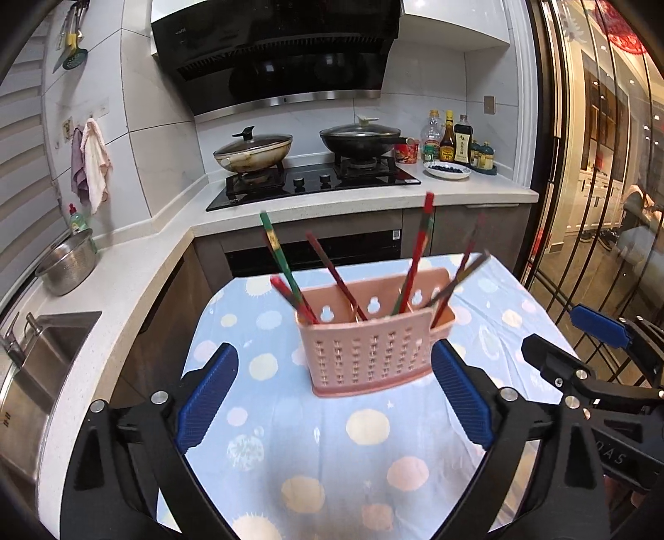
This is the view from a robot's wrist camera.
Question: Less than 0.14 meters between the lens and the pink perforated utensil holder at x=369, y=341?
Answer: no

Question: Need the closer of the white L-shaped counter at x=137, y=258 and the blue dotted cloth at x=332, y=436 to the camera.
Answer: The blue dotted cloth, it seems.

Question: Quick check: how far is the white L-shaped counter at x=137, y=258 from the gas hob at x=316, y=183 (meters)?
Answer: Roughly 0.65 meters in a straight line.

